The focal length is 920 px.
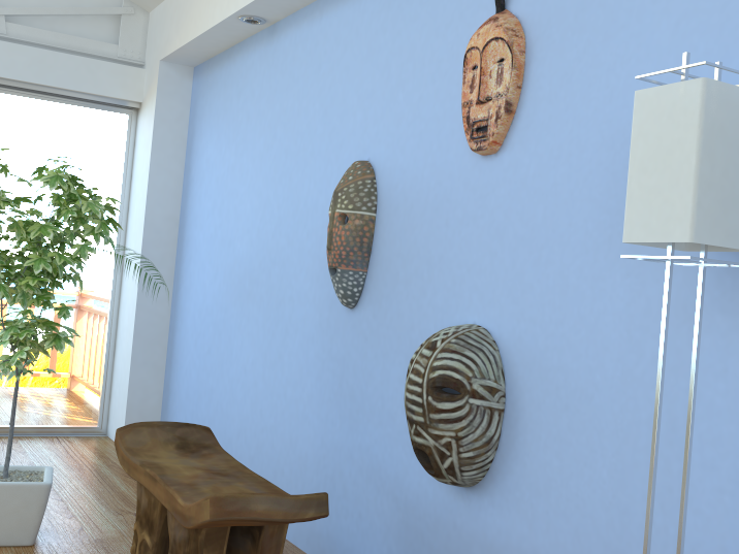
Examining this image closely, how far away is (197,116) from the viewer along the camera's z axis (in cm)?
517

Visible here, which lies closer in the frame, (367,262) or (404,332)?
(404,332)

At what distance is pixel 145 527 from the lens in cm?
275

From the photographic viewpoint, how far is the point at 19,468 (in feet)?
11.5

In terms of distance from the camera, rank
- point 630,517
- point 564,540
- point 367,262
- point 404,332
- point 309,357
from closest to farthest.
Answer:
point 630,517 → point 564,540 → point 404,332 → point 367,262 → point 309,357

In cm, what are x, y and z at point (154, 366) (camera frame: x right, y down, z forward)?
(-123, 51, 527)

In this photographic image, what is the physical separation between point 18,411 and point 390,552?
125 inches

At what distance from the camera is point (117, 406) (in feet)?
17.7

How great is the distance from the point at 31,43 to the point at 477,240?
3633mm

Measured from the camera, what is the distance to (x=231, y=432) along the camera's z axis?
4.28 metres

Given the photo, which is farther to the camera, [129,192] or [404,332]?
[129,192]

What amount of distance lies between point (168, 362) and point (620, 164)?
3629 millimetres

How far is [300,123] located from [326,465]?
4.71 ft

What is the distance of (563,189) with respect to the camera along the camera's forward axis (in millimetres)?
2333

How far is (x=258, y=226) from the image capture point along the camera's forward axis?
4.20 meters

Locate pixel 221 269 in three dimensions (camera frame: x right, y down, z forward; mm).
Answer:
(-738, -36, 4597)

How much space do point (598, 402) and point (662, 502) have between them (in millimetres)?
288

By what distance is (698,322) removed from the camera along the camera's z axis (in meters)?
1.76

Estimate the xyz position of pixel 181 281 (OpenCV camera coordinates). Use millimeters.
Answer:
(-1056, 23, 5178)

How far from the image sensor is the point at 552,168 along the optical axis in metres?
2.38

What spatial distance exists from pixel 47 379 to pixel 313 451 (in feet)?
8.31

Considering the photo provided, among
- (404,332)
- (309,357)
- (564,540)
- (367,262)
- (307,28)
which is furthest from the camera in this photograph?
(307,28)

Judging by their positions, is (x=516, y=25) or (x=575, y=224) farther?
(x=516, y=25)
